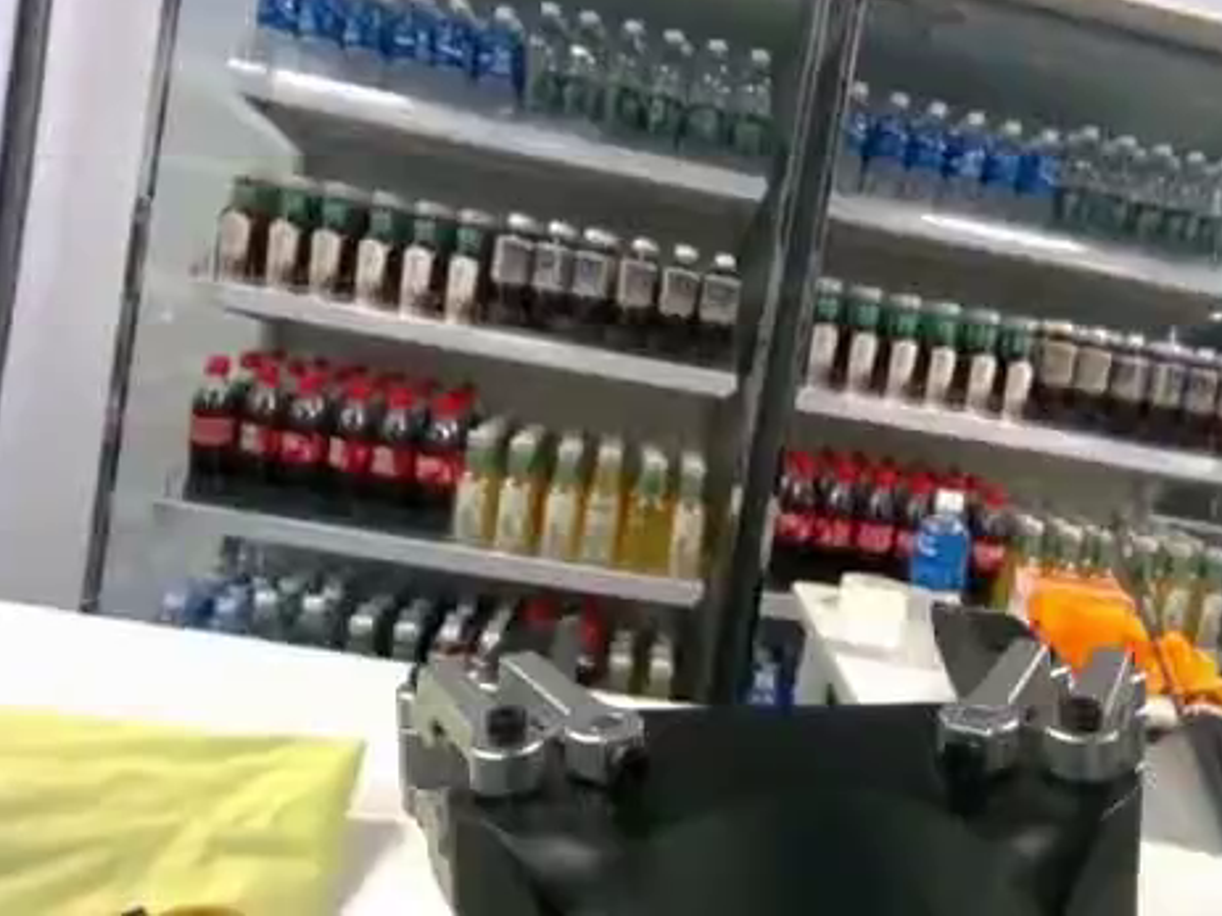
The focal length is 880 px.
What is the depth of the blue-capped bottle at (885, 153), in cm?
152.2
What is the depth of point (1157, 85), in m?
1.56
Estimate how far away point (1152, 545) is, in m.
1.60
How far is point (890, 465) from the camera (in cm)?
156.7
